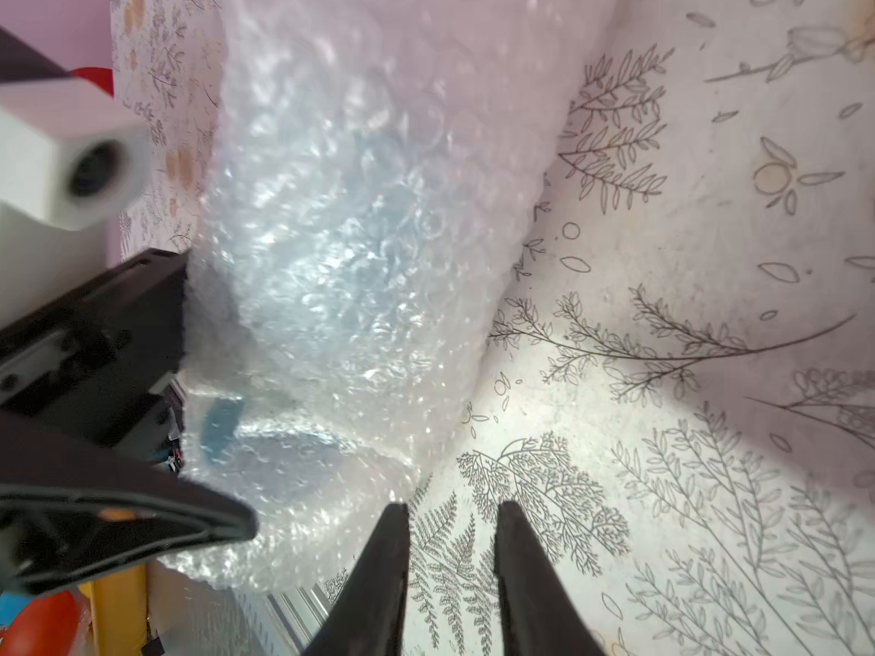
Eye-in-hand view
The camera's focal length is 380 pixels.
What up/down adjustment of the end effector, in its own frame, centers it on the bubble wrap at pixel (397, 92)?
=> Up 91 mm
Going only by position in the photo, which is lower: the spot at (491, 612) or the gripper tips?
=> The spot at (491, 612)
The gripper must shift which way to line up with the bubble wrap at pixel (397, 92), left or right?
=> Left
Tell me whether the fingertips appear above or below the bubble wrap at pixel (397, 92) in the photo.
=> Below
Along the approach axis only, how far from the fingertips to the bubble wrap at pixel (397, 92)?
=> 22 mm
